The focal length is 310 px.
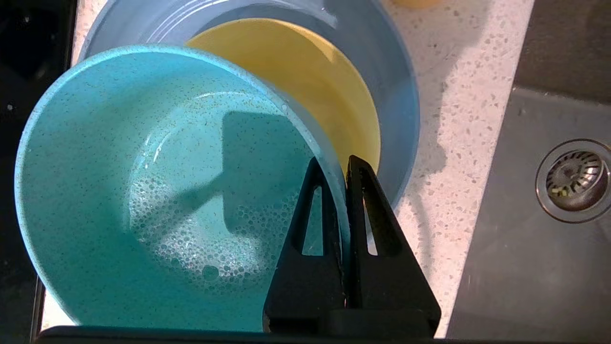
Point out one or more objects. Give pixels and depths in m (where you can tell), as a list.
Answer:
- yellow bowl (306,80)
- teal bowl (142,191): 0.161 m
- grey-blue plate (398,95): 0.192 m

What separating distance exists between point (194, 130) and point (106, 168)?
45mm

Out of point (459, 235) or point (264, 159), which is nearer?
point (264, 159)

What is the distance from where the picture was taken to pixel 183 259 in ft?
0.529

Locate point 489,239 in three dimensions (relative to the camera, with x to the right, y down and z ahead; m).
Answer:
(0.268, 0.090, 0.458)

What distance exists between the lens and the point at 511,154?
44.0 cm

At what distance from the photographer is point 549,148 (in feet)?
1.434

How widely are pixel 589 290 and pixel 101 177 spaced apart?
633mm

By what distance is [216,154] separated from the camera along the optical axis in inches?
6.23

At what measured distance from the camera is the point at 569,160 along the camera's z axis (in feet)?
1.434

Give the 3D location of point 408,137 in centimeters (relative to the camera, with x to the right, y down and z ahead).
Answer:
(6.3, -2.5, 19.3)

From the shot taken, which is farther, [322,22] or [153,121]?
[322,22]

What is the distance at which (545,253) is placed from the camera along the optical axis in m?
0.460

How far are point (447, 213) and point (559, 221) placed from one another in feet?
1.184

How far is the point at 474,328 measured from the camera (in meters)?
0.471

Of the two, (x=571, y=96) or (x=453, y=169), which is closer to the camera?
(x=453, y=169)

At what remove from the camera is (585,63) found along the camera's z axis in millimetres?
393

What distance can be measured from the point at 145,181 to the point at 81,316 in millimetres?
65
